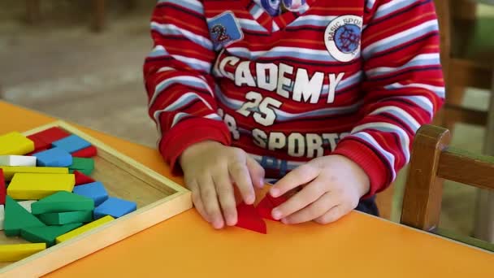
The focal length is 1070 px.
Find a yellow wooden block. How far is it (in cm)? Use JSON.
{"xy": [39, 185], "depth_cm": 102.4}
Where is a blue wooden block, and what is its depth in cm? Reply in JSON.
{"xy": [114, 208], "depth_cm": 99.8}
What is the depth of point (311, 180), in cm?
106.5
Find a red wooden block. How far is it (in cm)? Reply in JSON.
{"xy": [51, 135], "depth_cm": 114.4}
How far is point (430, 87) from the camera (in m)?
1.204
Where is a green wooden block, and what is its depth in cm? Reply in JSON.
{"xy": [62, 203], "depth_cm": 98.4}
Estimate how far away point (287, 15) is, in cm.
125.7
